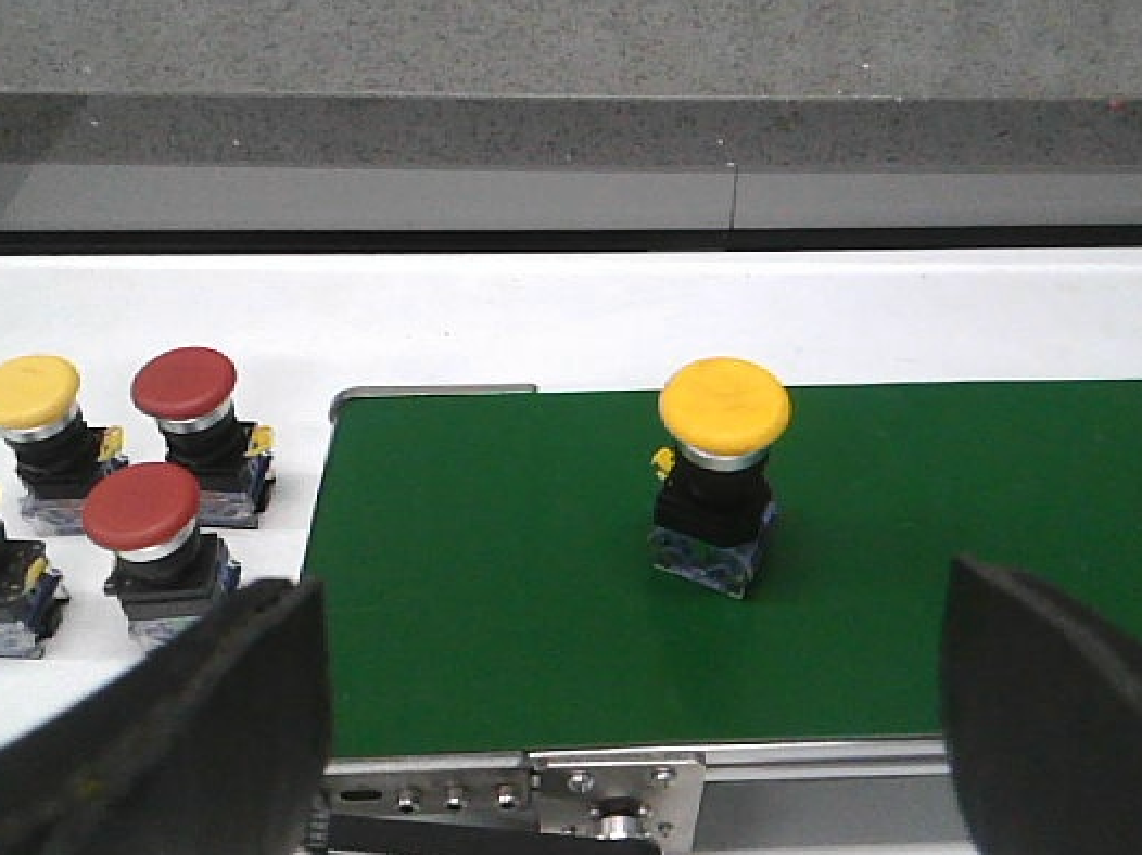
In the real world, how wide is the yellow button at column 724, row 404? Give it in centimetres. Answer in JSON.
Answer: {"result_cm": 3.8}
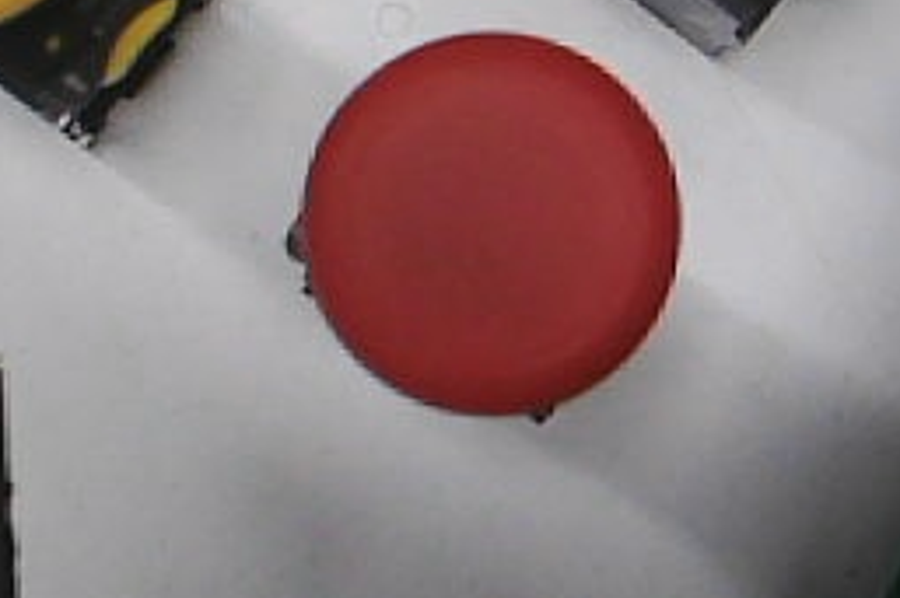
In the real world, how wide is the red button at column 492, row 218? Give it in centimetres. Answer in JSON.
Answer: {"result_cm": 3.7}
